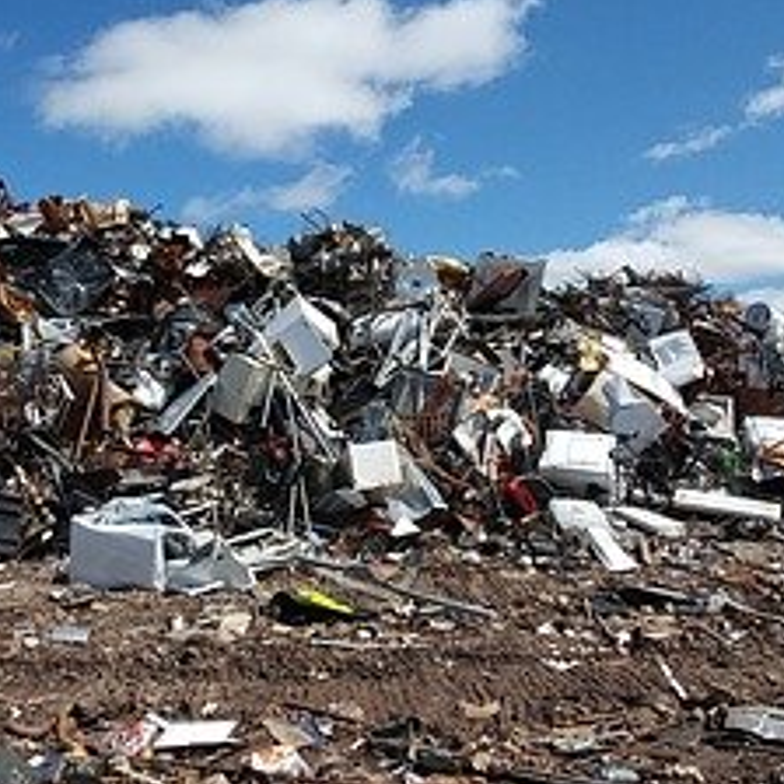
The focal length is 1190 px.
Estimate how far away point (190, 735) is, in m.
5.58
